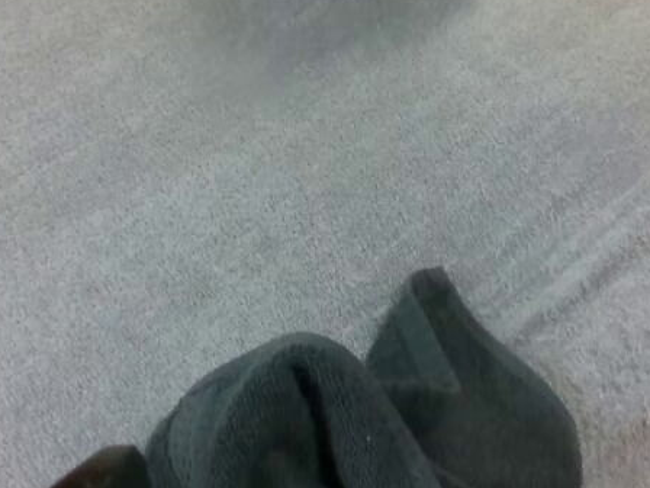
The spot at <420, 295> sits 17.0 inches from the camera.
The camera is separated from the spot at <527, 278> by 17.5 inches.
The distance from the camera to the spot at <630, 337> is 16.8 inches.
